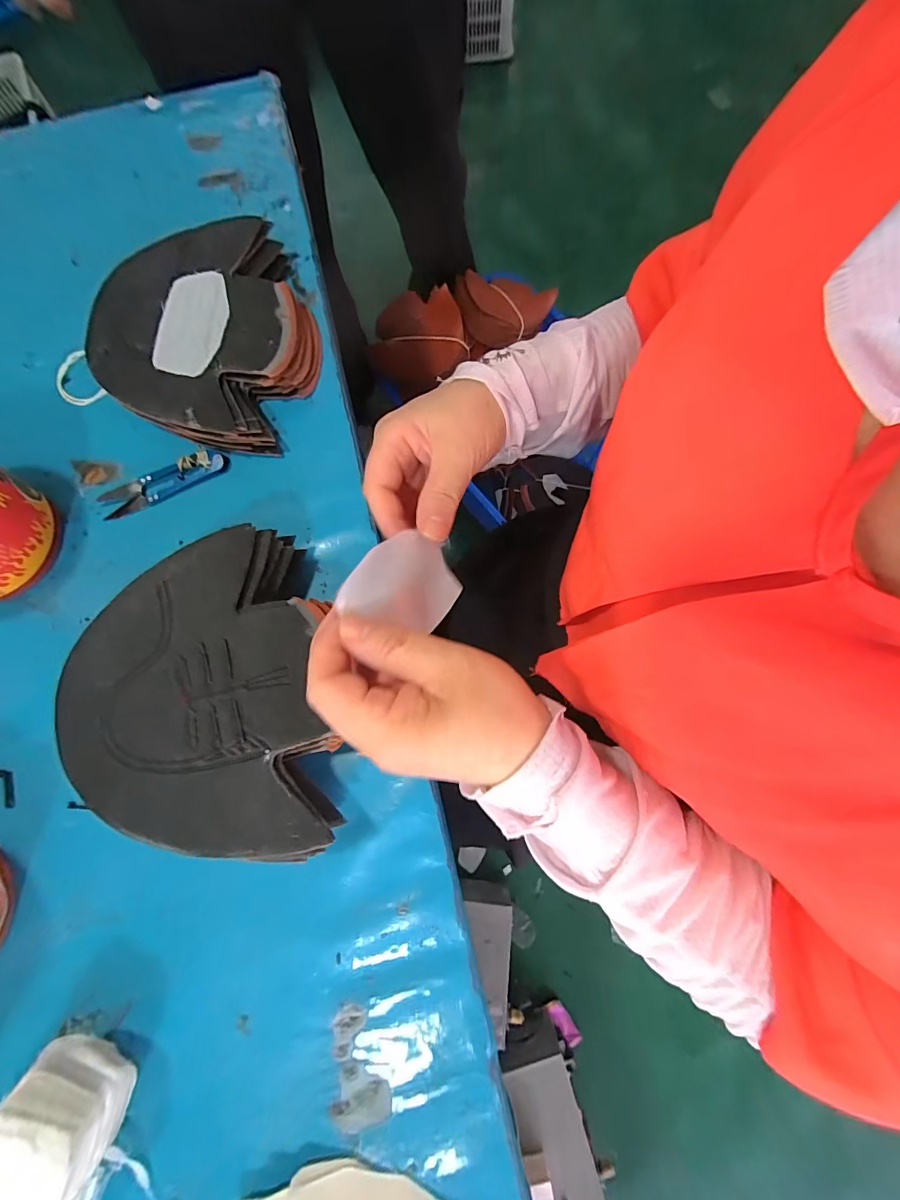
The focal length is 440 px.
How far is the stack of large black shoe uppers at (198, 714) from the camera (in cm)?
28.8
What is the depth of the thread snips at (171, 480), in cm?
35.8
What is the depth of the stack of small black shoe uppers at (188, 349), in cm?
37.4
